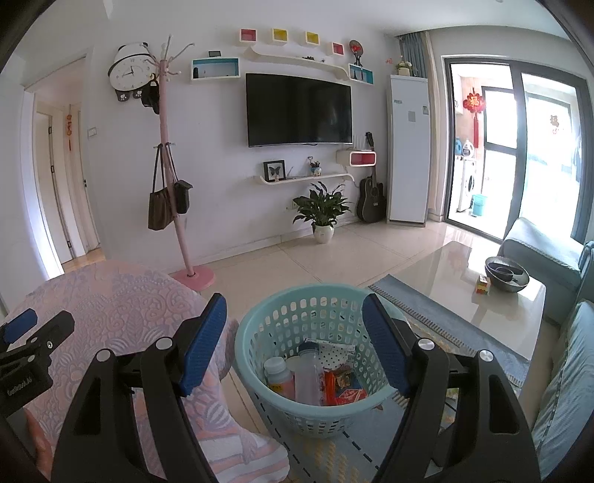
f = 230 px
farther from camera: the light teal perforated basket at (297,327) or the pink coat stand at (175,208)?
the pink coat stand

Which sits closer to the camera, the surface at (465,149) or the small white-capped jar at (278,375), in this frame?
the small white-capped jar at (278,375)

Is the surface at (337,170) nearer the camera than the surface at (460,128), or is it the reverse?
the surface at (337,170)

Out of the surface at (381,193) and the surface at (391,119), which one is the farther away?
the surface at (381,193)

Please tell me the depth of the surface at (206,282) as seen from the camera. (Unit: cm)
155 cm

